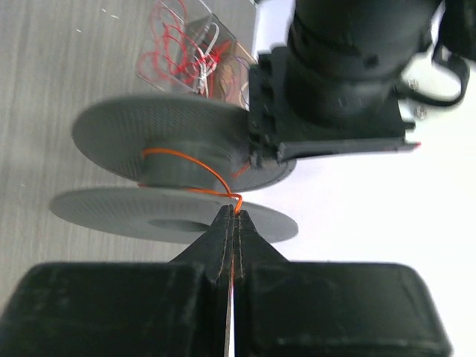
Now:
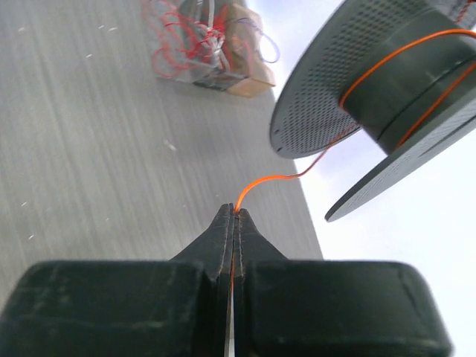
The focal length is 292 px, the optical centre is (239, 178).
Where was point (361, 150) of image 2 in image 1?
[294, 214]
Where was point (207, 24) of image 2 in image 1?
[204, 50]
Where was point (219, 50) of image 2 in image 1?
[204, 77]
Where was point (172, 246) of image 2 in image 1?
[78, 233]
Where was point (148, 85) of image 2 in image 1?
[125, 78]
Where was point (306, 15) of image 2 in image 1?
hidden
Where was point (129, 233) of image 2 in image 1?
[40, 206]
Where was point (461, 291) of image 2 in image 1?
out of view
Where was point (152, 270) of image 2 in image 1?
on the gripper
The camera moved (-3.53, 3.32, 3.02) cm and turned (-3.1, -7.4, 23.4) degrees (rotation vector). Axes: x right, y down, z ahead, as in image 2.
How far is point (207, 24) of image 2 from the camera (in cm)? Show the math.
Same point in image 1: (204, 50)
Lens distortion: small
Corrected for the turn = (204, 50) rotated by (3.1, 7.4, -23.4) degrees = (189, 51)
Shift in y = 51 - 24 = 27 px
Pixels from centre = 51 - 178 = -127 px
Depth = (focal length * move down - pixels from centre * move ahead) / shift = (292 * 3.32 - (-127) * 3.02) / 27 = (969.44 - (-383.54)) / 27 = 1352.98 / 27 = 50.1 cm
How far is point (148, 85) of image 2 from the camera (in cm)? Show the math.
Same point in image 1: (125, 78)
Lens distortion: small
Corrected for the turn = (125, 78) rotated by (3.1, 7.4, -23.4) degrees = (132, 111)
Shift in y = 111 - 85 = 26 px
Pixels from centre = 111 - 178 = -67 px
Depth = (focal length * move down - pixels from centre * move ahead) / shift = (292 * 3.32 - (-67) * 3.02) / 26 = (969.44 - (-202.34)) / 26 = 1171.78 / 26 = 45.1 cm
